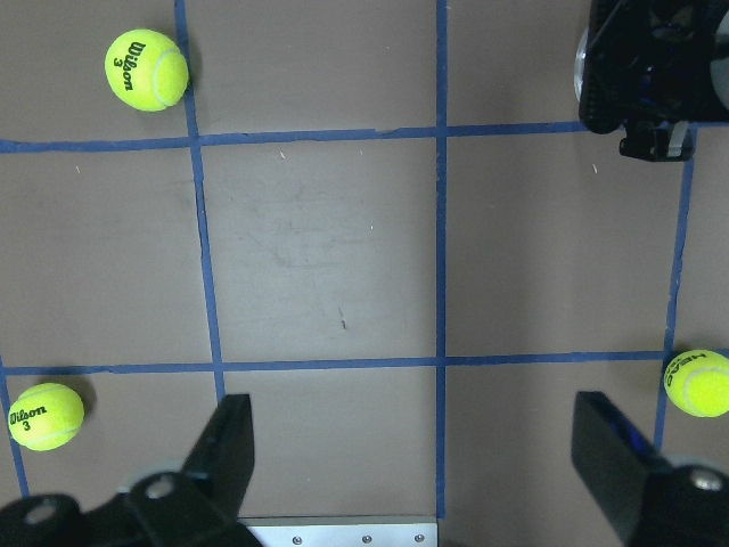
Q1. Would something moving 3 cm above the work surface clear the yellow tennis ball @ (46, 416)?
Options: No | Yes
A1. No

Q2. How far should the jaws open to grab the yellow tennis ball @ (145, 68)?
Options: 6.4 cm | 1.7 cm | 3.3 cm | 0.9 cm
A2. 6.4 cm

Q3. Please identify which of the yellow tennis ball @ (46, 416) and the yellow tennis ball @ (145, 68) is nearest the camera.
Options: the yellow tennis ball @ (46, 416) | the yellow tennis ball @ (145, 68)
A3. the yellow tennis ball @ (145, 68)

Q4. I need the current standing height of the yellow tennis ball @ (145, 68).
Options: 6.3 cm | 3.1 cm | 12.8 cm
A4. 6.3 cm

